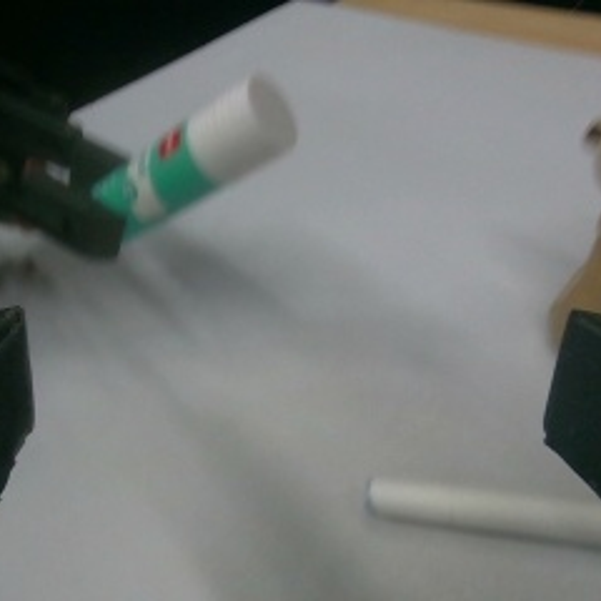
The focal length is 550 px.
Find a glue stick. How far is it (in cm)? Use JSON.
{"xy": [196, 154], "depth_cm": 16.9}
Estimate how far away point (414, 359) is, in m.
0.229
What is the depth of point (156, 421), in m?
0.237
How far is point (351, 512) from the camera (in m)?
0.191
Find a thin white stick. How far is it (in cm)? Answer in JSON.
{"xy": [502, 512], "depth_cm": 17.0}
